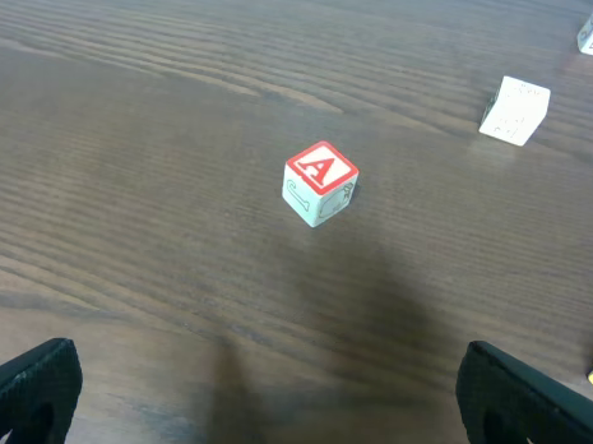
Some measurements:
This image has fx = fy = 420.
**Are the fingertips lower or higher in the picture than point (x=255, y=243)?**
Lower.

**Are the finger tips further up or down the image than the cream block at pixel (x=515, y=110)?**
Down.

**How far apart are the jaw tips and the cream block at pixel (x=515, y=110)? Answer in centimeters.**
25.3 cm.

